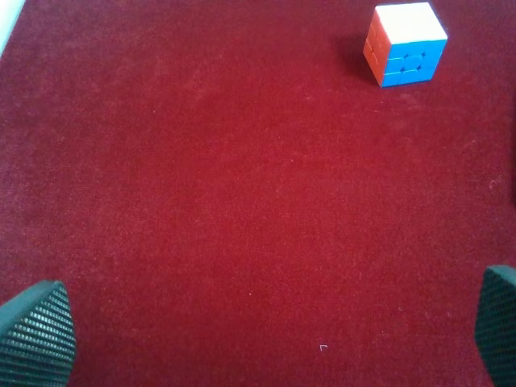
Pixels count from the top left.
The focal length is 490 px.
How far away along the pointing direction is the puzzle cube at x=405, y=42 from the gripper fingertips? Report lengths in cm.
approximately 37.4 centimetres
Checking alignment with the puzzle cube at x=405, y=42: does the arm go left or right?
right
